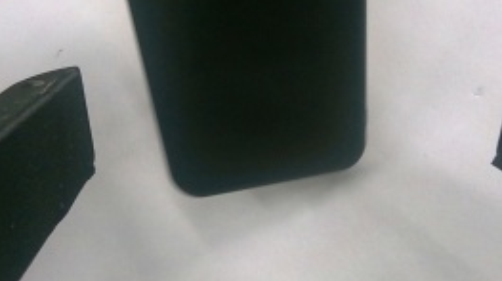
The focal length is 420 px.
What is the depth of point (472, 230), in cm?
14.7
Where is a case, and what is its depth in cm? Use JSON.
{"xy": [243, 20], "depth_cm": 13.1}
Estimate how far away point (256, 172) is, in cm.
15.6
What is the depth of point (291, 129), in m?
0.150
